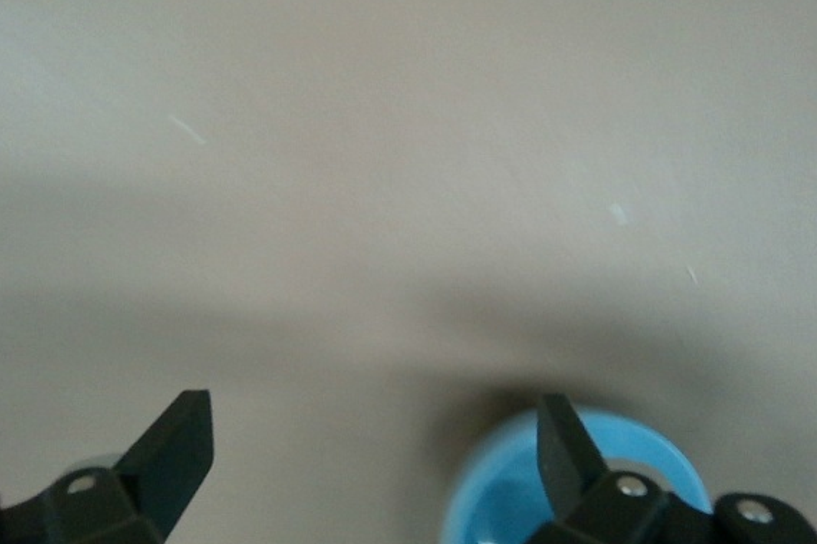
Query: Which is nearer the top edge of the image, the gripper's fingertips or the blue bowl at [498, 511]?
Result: the gripper's fingertips
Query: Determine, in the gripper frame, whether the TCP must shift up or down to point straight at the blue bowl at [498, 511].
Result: down
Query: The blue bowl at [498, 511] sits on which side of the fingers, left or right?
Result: right
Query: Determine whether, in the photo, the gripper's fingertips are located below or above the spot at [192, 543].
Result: above
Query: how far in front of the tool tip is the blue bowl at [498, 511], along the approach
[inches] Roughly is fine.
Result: 4
